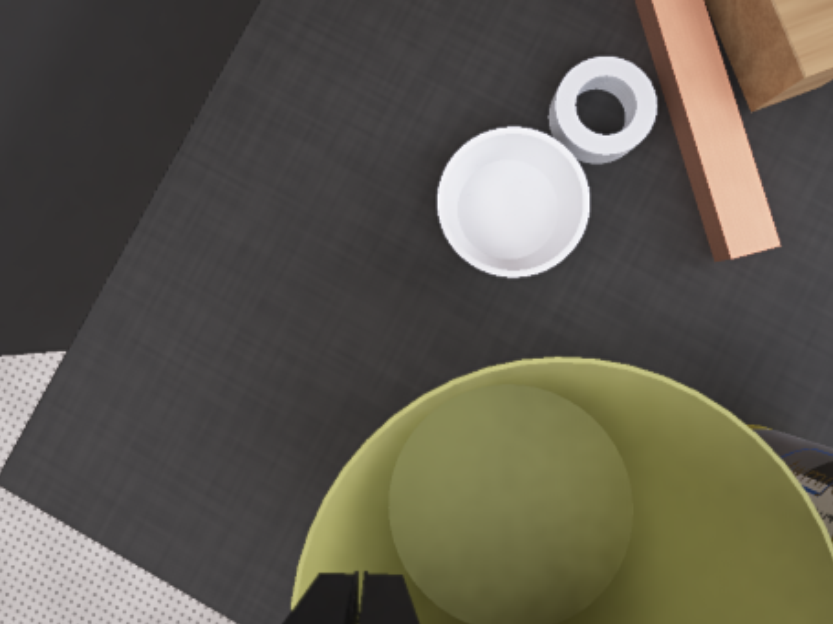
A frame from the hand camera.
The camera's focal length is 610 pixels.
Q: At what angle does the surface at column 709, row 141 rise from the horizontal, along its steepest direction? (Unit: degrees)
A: 0
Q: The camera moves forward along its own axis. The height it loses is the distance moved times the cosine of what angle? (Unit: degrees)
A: 1
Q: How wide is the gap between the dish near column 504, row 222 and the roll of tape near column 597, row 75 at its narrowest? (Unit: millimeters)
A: 8
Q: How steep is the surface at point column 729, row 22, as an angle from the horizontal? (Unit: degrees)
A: 90
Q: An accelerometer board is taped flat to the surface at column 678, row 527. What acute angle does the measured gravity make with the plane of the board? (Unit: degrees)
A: 9
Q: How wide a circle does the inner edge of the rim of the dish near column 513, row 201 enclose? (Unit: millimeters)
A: 71
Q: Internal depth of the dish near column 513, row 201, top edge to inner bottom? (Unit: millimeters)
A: 22
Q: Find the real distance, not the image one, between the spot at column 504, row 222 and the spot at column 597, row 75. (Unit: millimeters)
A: 90
